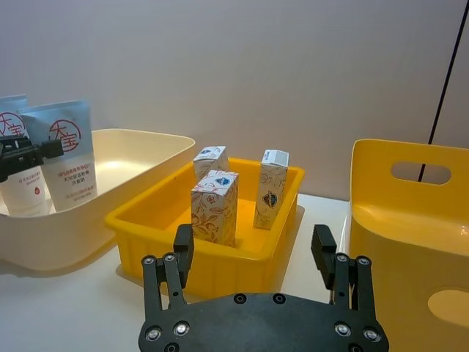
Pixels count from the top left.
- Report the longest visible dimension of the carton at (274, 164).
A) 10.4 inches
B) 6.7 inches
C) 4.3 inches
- C)
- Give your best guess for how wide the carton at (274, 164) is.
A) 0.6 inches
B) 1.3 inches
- B)
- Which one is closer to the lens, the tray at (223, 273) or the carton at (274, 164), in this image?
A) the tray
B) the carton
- A)
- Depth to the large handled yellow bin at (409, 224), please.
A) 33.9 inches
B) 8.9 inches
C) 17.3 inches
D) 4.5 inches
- C)
